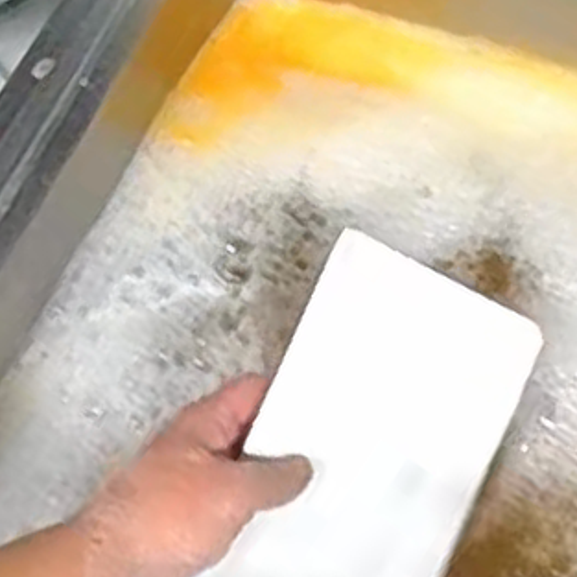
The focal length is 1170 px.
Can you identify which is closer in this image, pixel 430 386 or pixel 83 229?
pixel 430 386

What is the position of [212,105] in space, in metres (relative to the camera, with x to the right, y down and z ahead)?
(-0.048, -0.117, 0.745)

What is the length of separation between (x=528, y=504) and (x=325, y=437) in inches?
5.29

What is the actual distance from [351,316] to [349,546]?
0.119 metres

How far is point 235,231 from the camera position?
28.22 inches

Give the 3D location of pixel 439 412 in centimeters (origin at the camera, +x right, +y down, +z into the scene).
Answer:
(7.6, 6.2, 60.0)

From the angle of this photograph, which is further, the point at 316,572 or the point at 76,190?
the point at 76,190

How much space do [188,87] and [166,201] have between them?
0.082 m

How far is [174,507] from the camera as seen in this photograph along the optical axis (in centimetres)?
49.7

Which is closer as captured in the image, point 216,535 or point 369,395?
point 216,535

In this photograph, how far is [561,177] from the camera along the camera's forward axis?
0.716 metres

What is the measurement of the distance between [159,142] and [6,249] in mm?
150

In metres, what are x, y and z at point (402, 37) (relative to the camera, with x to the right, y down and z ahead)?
(0.075, -0.164, 0.761)

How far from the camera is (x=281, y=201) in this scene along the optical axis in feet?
2.369

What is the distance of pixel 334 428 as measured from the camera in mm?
577

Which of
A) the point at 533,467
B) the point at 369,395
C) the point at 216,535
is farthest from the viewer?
the point at 533,467

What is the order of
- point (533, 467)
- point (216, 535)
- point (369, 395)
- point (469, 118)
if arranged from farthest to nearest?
point (469, 118), point (533, 467), point (369, 395), point (216, 535)

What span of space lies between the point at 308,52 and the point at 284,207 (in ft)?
0.367

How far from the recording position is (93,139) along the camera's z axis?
664mm

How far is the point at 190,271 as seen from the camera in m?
0.706

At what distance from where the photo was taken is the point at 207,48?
30.16 inches

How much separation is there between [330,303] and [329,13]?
286mm

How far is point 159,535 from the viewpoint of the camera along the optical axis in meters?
0.492
